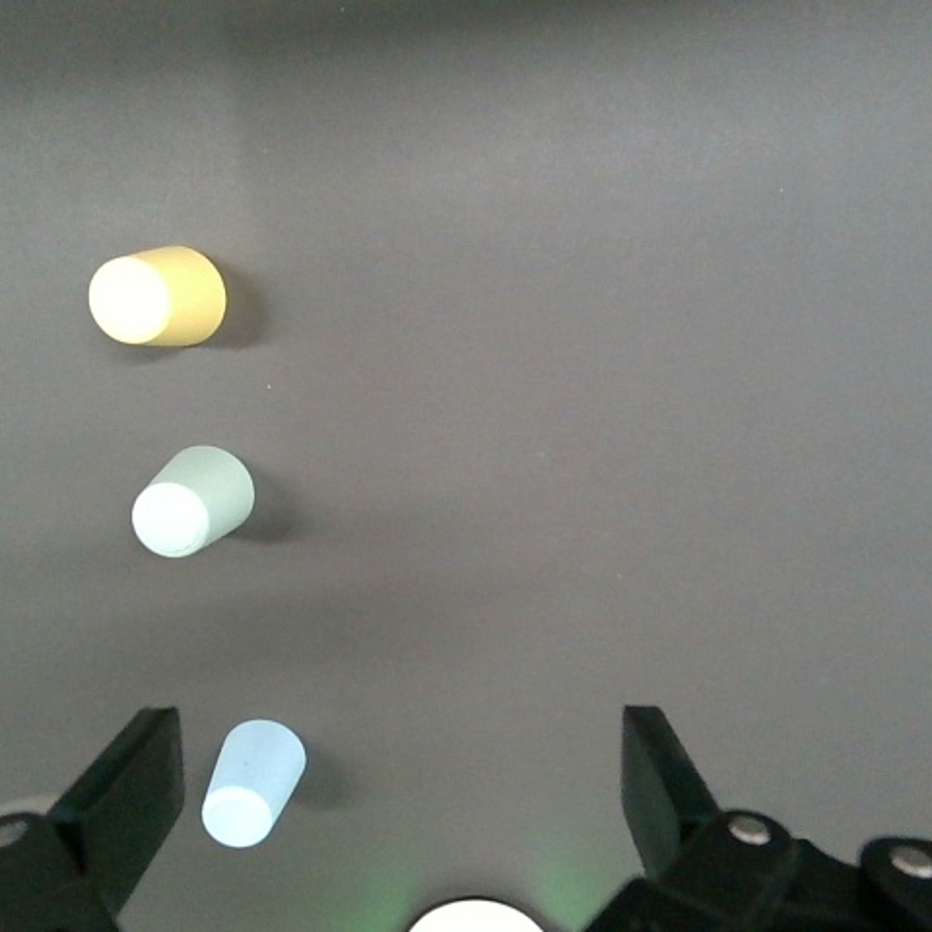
| the green cup at x=193, y=501–the blue cup at x=253, y=781 distance | 24.2 centimetres |
| the blue cup at x=253, y=781 width (real) | 7.0 centimetres |
